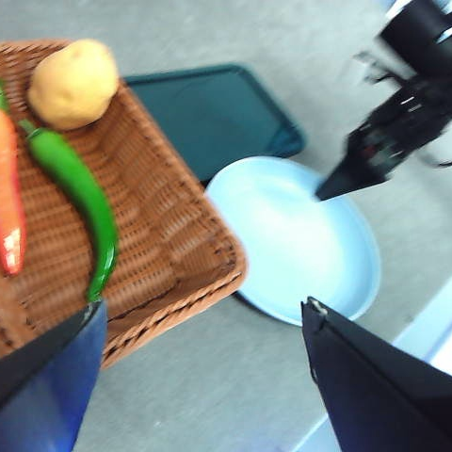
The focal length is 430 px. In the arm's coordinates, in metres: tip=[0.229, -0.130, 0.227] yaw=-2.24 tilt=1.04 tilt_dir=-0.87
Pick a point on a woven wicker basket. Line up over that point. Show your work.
Woven wicker basket: at (181, 236)
Spot straight below the gripper: (103, 447)
Error right in the image ≈ 0.039 m
Error up in the image ≈ 0.163 m
Image right, in the arm's axes = (cos(yaw), sin(yaw)) = (cos(-2.24), sin(-2.24)) = (-0.620, -0.784)
Image up, in the arm's axes = (-sin(yaw), cos(yaw)) = (0.784, -0.620)
Move = error right × image right + error up × image up = 0.039 × (-0.620, -0.784) + 0.163 × (0.784, -0.620) = (0.104, -0.132) m
Target = tip + move = (0.229, -0.130) + (0.104, -0.132) = (0.333, -0.262) m
Distance to move = √(0.104² + (-0.132)²) = 0.168 m
Lined up before moving (within 0.02 m)? 0.168 ≥ 0.02, so no
